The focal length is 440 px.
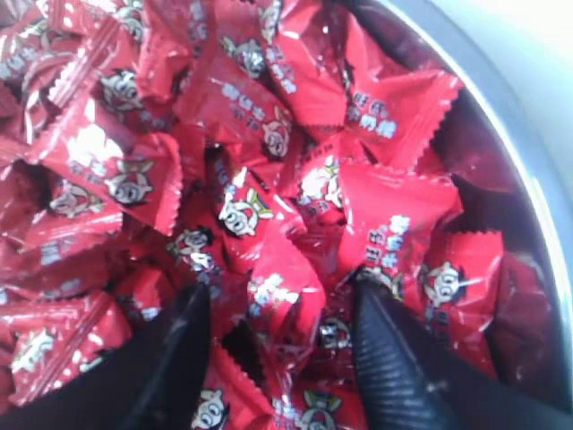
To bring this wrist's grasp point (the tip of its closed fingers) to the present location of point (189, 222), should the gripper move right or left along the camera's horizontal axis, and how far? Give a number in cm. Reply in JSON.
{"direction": "left", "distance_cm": 3.0}

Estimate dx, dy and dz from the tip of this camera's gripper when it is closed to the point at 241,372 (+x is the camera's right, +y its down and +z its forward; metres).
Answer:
(-0.012, 0.020, 0.010)

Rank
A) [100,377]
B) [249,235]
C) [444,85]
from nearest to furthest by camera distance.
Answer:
[100,377] < [444,85] < [249,235]

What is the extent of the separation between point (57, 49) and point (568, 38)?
0.16 metres

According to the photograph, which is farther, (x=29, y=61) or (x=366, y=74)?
(x=29, y=61)

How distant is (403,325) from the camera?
0.09 metres

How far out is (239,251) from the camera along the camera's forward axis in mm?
136

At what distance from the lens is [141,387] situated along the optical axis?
70mm

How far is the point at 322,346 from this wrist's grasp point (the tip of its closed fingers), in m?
0.02

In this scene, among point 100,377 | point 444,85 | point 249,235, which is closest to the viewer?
point 100,377

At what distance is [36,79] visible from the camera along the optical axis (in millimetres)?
131

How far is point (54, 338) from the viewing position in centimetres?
11.5

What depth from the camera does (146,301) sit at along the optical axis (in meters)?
0.12

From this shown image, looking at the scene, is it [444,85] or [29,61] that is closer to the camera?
[444,85]

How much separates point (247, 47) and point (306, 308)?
0.248 feet

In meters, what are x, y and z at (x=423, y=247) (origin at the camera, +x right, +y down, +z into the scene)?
(0.037, 0.014, 0.117)

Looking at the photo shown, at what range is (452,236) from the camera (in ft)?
0.41

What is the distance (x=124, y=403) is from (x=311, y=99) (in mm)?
89

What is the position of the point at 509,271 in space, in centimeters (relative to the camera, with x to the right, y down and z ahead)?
(5.8, 1.9, 11.4)

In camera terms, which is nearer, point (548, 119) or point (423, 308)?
point (423, 308)

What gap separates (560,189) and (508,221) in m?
0.01

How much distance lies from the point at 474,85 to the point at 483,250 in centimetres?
4.3

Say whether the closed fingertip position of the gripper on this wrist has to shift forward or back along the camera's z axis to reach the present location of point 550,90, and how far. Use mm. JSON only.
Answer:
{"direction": "forward", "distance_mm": 20}

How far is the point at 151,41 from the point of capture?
0.11 meters

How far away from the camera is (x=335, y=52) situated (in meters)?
0.12

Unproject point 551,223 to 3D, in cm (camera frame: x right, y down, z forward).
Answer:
(6.0, 0.6, 10.0)

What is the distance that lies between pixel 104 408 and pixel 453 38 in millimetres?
106
